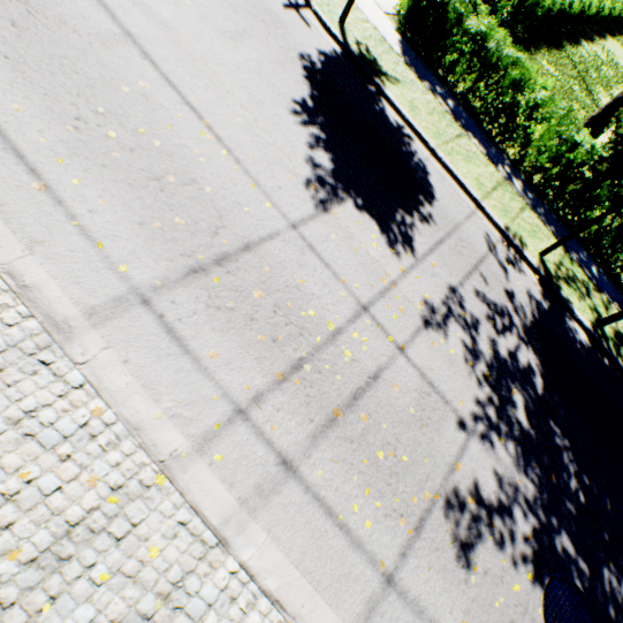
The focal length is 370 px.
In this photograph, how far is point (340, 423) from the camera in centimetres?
491

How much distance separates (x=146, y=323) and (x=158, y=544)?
2.34 m

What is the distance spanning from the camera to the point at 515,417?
21.2ft

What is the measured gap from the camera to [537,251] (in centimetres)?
950

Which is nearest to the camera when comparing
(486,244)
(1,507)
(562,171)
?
(1,507)

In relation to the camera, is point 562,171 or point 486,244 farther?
point 562,171

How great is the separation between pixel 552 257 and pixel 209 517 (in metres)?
10.3

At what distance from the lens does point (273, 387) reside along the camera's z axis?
4.74 m

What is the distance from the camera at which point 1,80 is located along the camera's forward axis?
5137mm

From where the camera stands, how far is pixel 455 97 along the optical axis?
1152cm

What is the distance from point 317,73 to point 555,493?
9.87m

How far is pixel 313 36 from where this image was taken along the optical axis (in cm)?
942

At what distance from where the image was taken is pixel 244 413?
4424 millimetres

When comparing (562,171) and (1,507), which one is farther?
(562,171)

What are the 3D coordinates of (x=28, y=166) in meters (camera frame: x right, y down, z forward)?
(-3.39, -1.72, 4.74)

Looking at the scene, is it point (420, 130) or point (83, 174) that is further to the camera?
point (420, 130)

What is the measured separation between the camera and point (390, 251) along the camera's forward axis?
277 inches

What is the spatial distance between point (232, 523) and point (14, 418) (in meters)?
2.30

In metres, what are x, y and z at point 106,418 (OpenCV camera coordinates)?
(-2.08, 1.10, 3.81)

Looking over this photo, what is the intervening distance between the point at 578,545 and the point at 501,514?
5.90 feet

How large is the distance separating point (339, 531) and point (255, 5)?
10637 millimetres

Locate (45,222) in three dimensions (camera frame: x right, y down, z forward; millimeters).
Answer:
(-3059, -1005, 4507)

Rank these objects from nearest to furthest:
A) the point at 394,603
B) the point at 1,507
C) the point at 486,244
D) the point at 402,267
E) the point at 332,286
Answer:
the point at 1,507
the point at 394,603
the point at 332,286
the point at 402,267
the point at 486,244
